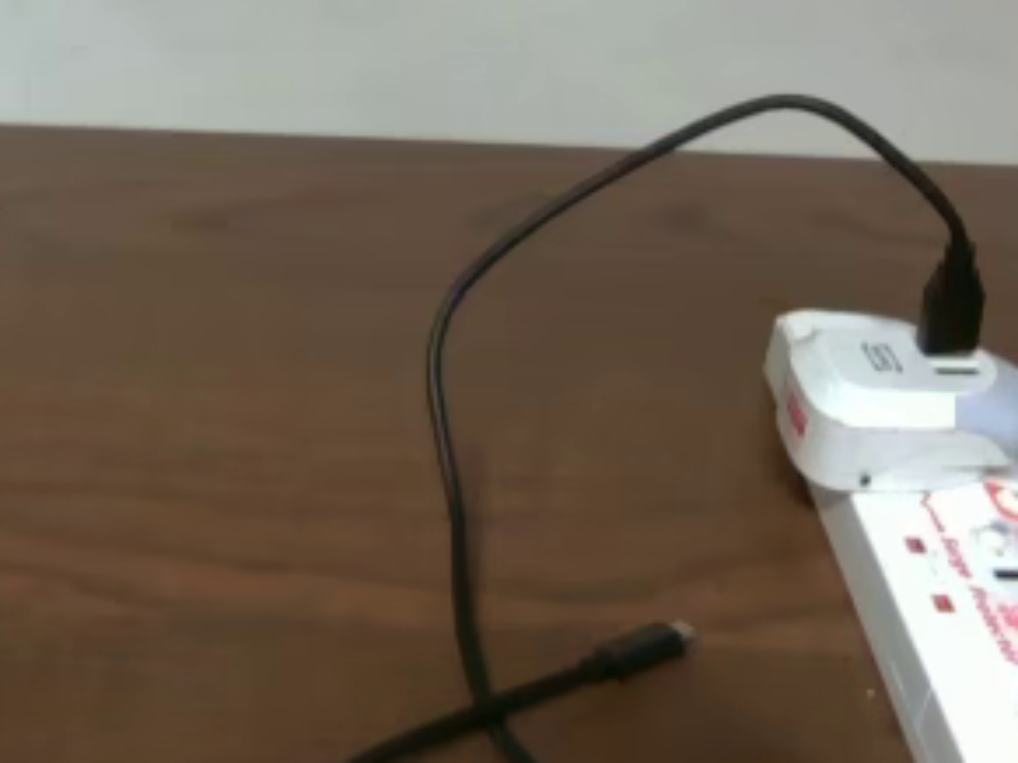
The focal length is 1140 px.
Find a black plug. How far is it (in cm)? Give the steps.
Position in the image: (953, 309)
Edge pixels: (944, 354), (963, 243)
Apparent size = sqrt((963 - 944)^2 + (354 - 243)^2) = 113 px
Real size: about 3.3 cm
Distance = focal length * real size / apparent size = 1140 * 3.3 / 113 = 33.3 cm
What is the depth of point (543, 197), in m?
0.553
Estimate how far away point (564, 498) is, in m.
0.364
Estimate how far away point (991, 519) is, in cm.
31.6
